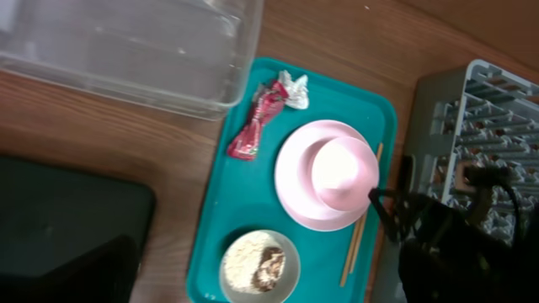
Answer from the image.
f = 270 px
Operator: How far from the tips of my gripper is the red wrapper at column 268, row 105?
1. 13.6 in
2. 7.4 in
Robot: 1
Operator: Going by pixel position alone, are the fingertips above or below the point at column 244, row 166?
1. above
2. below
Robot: 2
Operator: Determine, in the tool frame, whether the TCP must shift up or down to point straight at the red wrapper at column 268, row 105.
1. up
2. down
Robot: 2
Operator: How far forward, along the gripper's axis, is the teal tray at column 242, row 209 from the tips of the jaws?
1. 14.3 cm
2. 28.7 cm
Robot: 2
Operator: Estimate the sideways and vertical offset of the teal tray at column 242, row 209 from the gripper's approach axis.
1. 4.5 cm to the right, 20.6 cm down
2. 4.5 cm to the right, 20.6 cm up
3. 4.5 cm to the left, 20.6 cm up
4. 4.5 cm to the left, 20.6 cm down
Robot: 4
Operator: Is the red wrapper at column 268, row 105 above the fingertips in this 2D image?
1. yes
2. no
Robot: 1
